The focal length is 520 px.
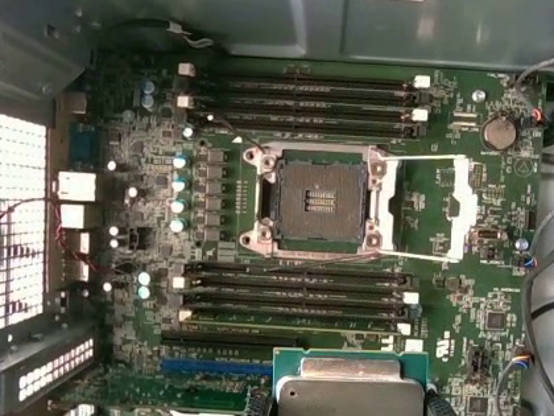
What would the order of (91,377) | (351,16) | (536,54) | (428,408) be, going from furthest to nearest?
1. (91,377)
2. (536,54)
3. (351,16)
4. (428,408)

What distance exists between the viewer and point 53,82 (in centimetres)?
29.7

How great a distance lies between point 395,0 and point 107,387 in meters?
0.260

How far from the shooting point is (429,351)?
0.338 m

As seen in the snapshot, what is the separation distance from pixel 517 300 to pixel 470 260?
0.137 feet

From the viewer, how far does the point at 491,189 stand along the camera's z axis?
1.095ft

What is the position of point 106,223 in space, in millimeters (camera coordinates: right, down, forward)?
(-113, 11, 359)

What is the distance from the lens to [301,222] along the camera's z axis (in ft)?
1.127

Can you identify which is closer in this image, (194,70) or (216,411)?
(216,411)

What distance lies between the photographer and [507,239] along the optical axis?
13.07 inches

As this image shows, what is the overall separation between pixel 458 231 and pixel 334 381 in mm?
170

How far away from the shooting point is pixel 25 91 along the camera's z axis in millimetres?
284

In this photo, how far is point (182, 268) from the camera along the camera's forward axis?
33.5 centimetres

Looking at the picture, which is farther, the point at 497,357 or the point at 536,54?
the point at 497,357

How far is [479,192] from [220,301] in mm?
185

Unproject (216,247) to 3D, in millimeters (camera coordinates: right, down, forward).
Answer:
(-39, 27, 352)

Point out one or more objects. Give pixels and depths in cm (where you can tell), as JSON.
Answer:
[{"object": "case", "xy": [297, 25], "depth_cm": 28.9}, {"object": "motherboard", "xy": [464, 247]}]

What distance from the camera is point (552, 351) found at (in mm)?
343
